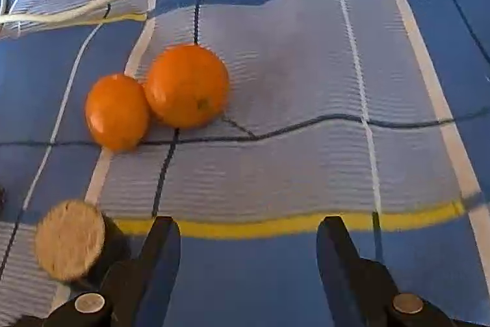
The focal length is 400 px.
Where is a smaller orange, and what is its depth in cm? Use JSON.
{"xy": [117, 113], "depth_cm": 18.3}
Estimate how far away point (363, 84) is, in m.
0.19
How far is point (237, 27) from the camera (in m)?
0.24
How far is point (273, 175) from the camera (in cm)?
16.9
